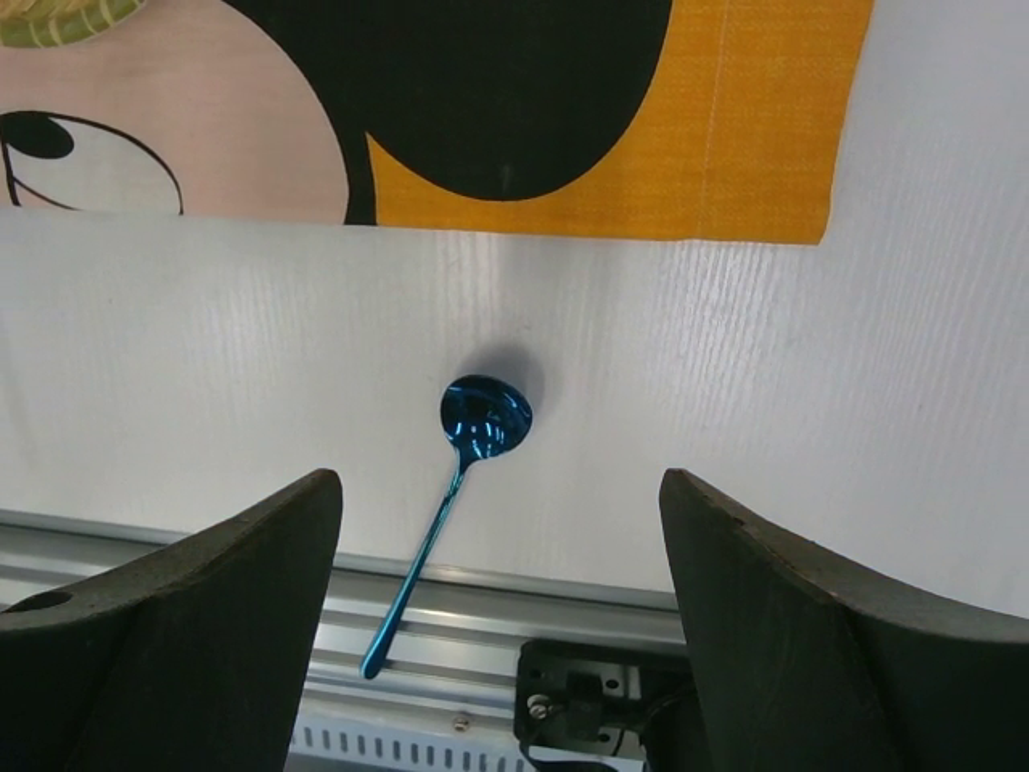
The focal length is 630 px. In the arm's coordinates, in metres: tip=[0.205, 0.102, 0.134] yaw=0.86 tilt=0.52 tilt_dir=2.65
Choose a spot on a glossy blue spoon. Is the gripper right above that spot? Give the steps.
Glossy blue spoon: at (484, 414)
Where the gripper would land: (540, 333)
Error right in the image ≈ -0.021 m
Error up in the image ≈ -0.030 m
Image right, in the arm's axes = (cos(yaw), sin(yaw)) = (cos(0.86), sin(0.86)) = (0.652, 0.758)
Image up, in the arm's axes = (-sin(yaw), cos(yaw)) = (-0.758, 0.652)
Move = error right × image right + error up × image up = -0.021 × (0.652, 0.758) + (-0.030) × (-0.758, 0.652) = (0.009, -0.035) m
New position = tip + move = (0.205, 0.102) + (0.009, -0.035) = (0.214, 0.067) m
Distance to move = √(0.009² + (-0.035)²) = 0.036 m
Lined up (within 0.02 m)? 0.036 ≥ 0.02, so no
